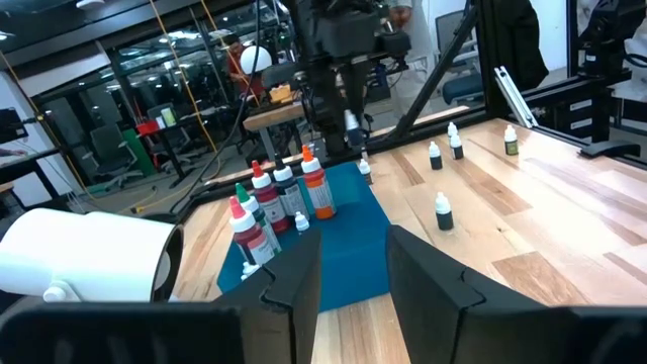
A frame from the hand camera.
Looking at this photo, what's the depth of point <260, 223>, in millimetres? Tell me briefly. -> Around 400 mm.
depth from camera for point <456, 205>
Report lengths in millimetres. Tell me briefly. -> 457 mm or so.
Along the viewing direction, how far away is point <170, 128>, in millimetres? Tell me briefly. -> Maybe 3478 mm.
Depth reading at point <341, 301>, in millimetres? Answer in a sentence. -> The depth is 339 mm.
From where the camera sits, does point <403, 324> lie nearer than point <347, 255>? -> yep
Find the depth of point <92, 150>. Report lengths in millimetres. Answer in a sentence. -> Its depth is about 3797 mm.
